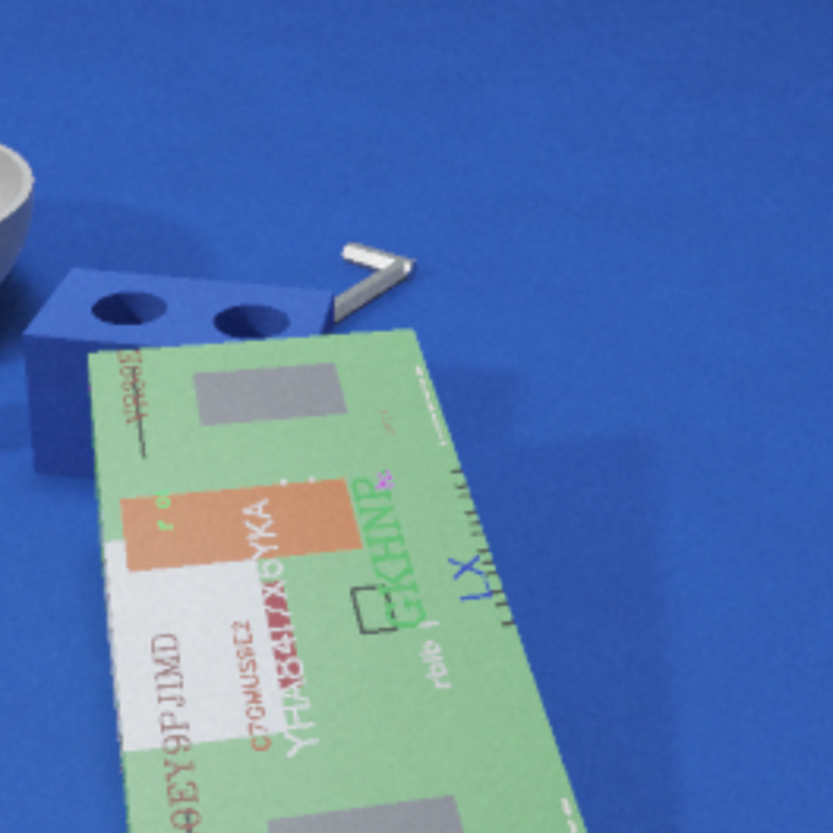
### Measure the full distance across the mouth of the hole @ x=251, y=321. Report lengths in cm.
2.1 centimetres

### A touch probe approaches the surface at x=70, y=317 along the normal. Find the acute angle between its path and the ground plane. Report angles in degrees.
90 degrees

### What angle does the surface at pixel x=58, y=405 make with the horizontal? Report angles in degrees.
90 degrees

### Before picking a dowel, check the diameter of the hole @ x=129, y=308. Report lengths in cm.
2.1 centimetres

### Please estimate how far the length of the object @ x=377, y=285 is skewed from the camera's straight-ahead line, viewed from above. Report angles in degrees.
29 degrees

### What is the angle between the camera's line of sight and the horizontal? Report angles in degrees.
31 degrees

